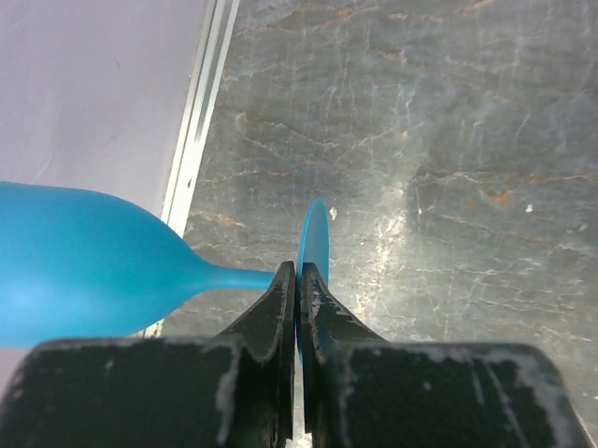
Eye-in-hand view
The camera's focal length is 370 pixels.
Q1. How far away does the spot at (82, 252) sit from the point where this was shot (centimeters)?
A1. 13.0 centimeters

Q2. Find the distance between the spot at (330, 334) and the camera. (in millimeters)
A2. 80 millimeters

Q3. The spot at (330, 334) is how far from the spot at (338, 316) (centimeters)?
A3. 1.2 centimeters

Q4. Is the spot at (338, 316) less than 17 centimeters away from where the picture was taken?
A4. yes

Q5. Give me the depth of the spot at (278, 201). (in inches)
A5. 13.0 inches

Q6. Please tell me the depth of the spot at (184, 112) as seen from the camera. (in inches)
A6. 14.5 inches

